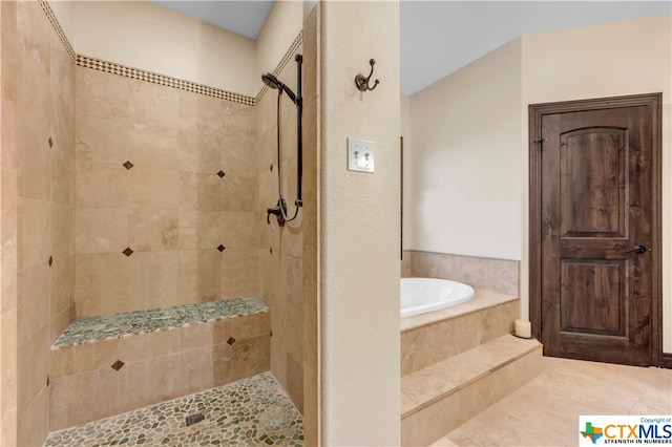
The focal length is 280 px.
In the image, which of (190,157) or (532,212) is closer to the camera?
(190,157)

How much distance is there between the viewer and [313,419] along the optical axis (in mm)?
982

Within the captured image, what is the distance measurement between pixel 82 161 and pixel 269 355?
1.61 meters

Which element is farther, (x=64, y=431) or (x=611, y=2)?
(x=611, y=2)

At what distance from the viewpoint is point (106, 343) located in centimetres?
140

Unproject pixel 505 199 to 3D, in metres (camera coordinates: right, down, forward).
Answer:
(1.52, -0.21, 2.52)

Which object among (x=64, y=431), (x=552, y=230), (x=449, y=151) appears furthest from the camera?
(x=449, y=151)

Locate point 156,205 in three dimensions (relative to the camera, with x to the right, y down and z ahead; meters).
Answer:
(-1.17, -0.12, 1.84)

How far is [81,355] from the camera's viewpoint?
1.35m

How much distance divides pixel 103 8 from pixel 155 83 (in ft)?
1.54

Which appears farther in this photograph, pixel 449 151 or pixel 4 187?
pixel 449 151

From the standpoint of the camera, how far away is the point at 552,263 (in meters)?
2.36

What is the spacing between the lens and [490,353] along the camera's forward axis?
194 centimetres

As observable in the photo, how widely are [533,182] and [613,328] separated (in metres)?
1.29

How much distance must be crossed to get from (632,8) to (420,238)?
2432mm

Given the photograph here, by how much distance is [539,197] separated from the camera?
7.87 ft

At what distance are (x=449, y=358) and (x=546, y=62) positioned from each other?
8.27 feet

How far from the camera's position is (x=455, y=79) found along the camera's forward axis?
114 inches

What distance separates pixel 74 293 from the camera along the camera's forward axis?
1632 millimetres

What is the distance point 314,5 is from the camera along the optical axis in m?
0.96

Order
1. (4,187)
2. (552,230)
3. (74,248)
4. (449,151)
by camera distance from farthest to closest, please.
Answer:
(449,151), (552,230), (74,248), (4,187)

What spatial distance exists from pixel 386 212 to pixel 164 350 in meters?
1.42

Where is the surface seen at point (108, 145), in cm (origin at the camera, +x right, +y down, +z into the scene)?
(-139, -48, 172)
